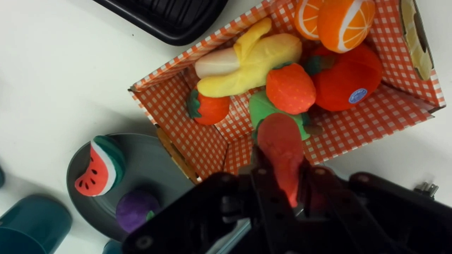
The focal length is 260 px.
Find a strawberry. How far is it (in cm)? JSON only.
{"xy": [290, 88], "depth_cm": 26.4}
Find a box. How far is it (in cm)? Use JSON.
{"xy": [187, 123], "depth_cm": 32.8}
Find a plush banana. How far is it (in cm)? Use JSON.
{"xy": [254, 63], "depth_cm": 28.5}
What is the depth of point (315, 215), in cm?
11.0
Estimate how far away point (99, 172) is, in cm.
37.7
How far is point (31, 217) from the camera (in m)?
0.456
